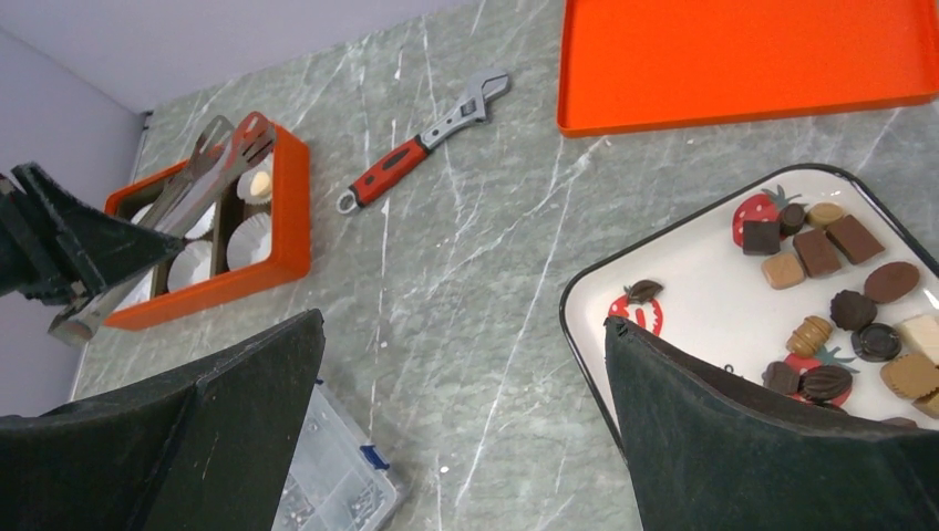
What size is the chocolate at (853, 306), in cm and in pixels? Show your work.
True size: about 2.8 cm
Edges: (853, 291), (853, 330)
Size in pixels = 330 - 291 = 39 px
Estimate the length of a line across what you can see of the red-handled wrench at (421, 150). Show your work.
True size: about 24.2 cm
Edges: (354, 212), (507, 74)
Size in pixels = sqrt((507 - 354)^2 + (212 - 74)^2) = 206 px
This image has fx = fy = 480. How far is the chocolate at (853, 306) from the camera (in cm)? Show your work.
Depth = focal length * true size / size in pixels = 480 * 2.8 / 39 = 34.5 cm
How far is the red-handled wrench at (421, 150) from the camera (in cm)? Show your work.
Depth = focal length * true size / size in pixels = 480 * 24.2 / 206 = 56.4 cm
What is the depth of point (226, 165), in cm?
43.7
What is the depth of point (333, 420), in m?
0.470
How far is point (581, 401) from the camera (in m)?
0.421
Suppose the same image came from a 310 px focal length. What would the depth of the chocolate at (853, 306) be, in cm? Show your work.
Depth = focal length * true size / size in pixels = 310 * 2.8 / 39 = 22.3 cm
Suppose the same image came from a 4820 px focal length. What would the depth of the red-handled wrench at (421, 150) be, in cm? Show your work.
Depth = focal length * true size / size in pixels = 4820 * 24.2 / 206 = 566.2 cm
